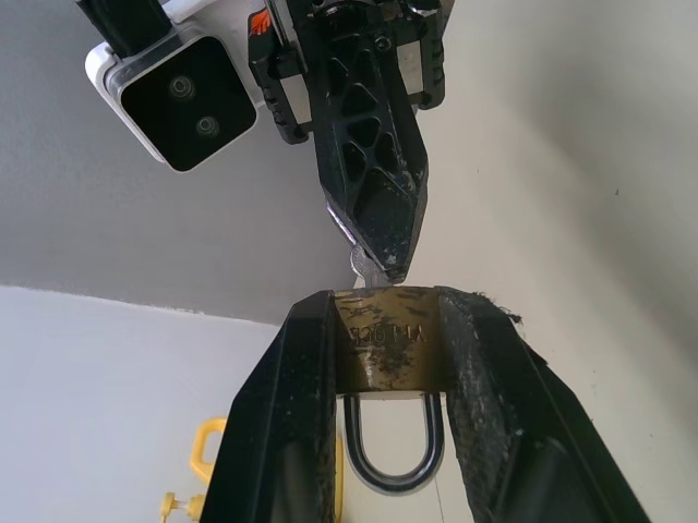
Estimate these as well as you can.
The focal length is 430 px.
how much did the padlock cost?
i can't tell the padlock's price from a photo.
Tell me the distance between the small silver key at [362, 262] and the brass padlock at [390, 350]. Roughly is fine. Tell me briefly.
Best guess: 29 mm.
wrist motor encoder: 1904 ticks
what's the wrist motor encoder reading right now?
the wrist motor encoder reads 1904 ticks.
Relative to the camera, is the spot at [650, 306] farther off than the small silver key at [362, 262]? (yes/no)
Yes
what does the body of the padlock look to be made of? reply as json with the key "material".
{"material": "brass"}
What's the distance to the brass padlock at [390, 350] from the camera position? Roughly is fine. Answer in a sentence.
The camera is 88 mm from the brass padlock at [390, 350].
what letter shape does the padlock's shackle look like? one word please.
u
